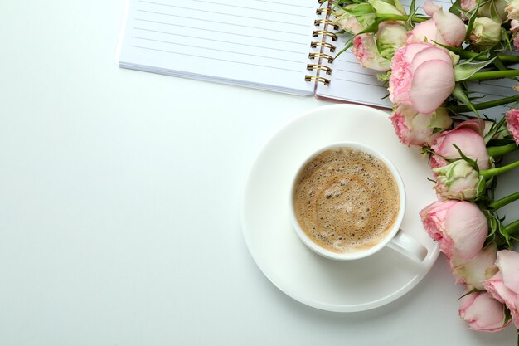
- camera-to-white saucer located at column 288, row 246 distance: 69 centimetres
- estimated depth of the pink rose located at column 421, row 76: 60 centimetres
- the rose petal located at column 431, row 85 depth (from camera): 60 centimetres
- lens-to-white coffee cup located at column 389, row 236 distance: 65 centimetres
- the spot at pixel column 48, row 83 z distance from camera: 74 centimetres
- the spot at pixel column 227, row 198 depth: 72 centimetres
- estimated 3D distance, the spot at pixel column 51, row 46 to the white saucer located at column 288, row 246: 26 centimetres
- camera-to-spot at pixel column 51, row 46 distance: 75 centimetres
